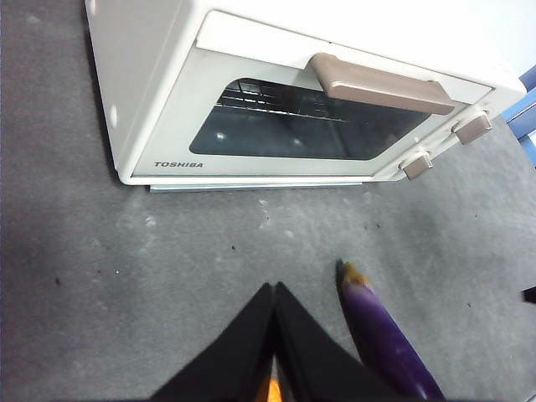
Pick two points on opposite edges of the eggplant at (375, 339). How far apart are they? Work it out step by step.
Real span ≈ 4.5 cm
Edges: (359, 351), (397, 325)
Span in pixels = sqrt((397 - 359)^2 + (351 - 325)^2) = 46 px
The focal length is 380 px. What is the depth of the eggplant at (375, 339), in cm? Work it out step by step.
Distance from the camera = focal length * real span / span in pixels = 380 * 4.5 / 46 = 37.2 cm
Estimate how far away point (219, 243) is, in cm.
35.8
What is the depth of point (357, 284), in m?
0.400
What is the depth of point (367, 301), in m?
0.386
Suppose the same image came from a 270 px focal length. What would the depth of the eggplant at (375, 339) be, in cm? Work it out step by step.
Distance from the camera = focal length * real span / span in pixels = 270 * 4.5 / 46 = 26.4 cm
